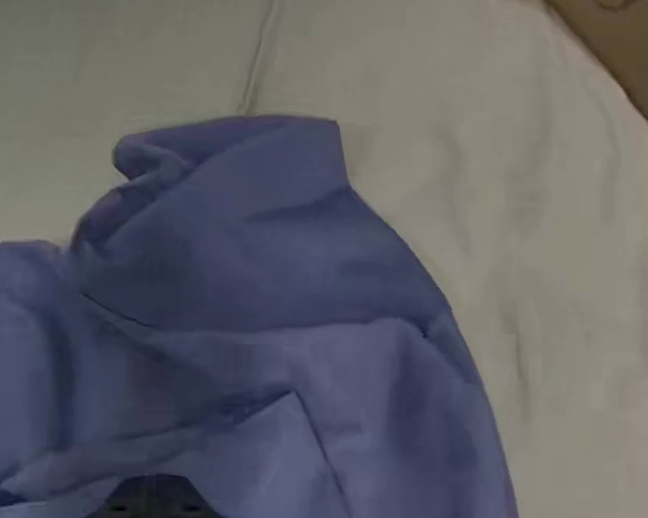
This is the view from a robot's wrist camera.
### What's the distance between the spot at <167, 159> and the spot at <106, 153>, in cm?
Approximately 6.2 cm

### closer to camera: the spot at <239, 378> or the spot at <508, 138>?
The spot at <239, 378>

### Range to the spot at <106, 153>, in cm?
Approximately 27.7 cm

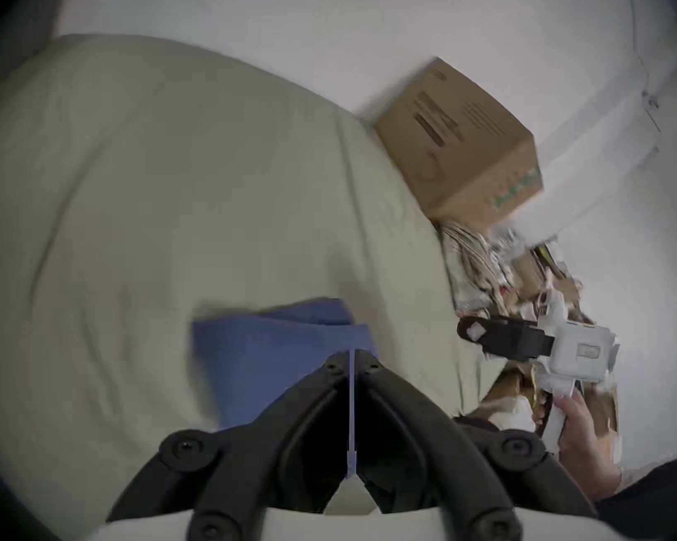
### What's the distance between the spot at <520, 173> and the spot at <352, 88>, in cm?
Approximately 77.7 cm

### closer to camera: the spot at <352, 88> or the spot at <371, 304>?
The spot at <371, 304>

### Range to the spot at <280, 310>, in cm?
Approximately 28.3 cm

